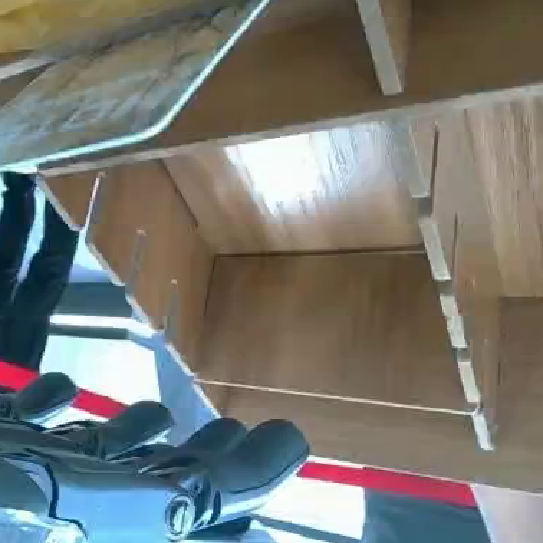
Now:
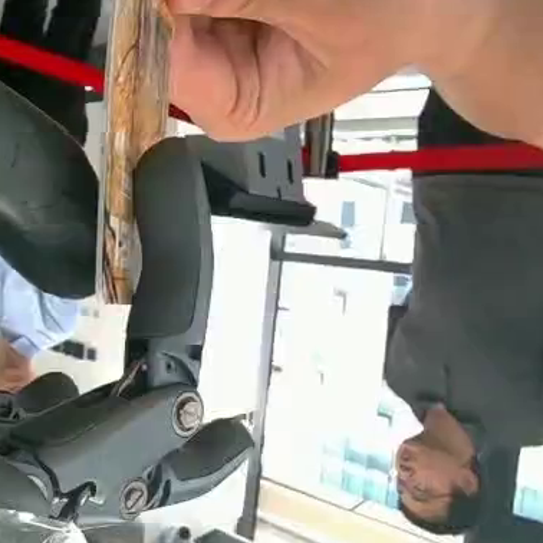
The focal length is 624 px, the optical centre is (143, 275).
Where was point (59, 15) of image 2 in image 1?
[29, 285]
